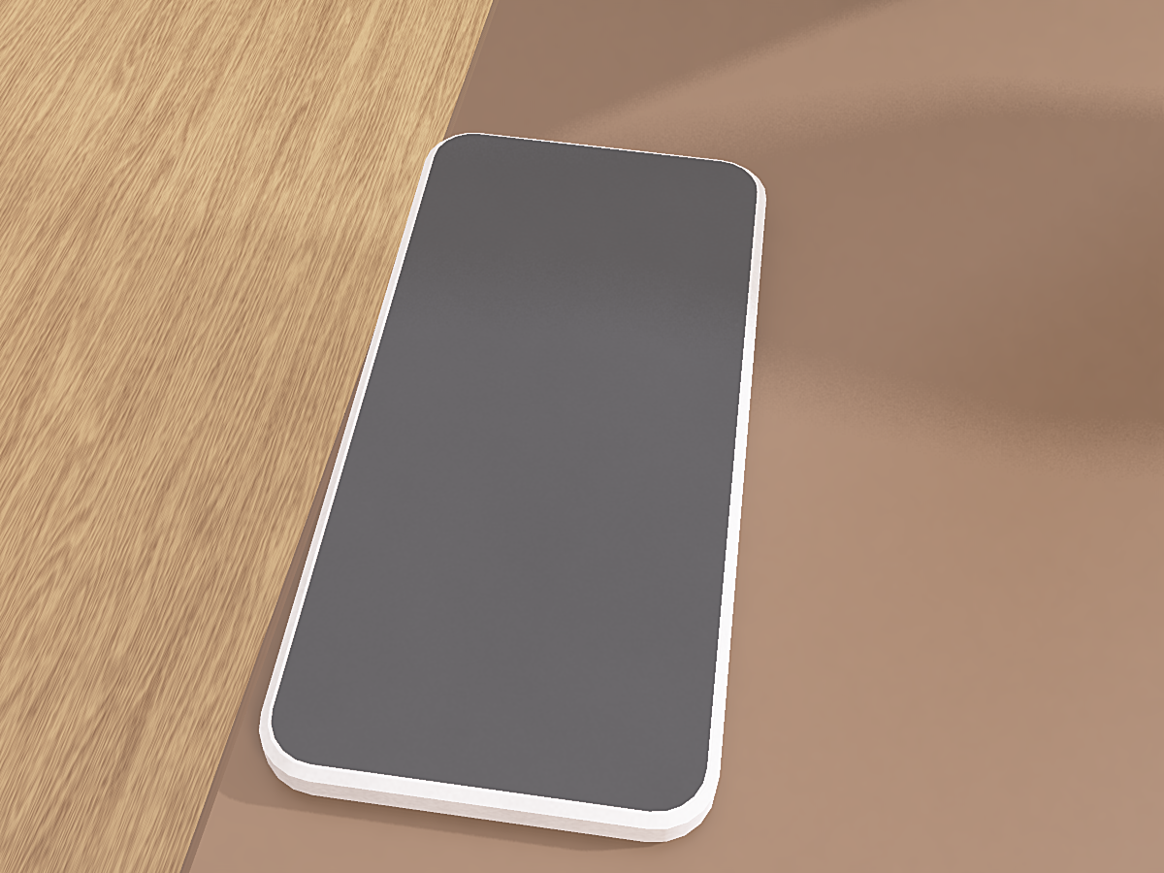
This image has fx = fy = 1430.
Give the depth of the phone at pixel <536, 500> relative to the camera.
around 24.0 centimeters
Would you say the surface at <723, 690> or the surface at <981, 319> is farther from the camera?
the surface at <981, 319>
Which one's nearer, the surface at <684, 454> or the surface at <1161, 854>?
the surface at <1161, 854>
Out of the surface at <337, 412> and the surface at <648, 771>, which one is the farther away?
the surface at <337, 412>
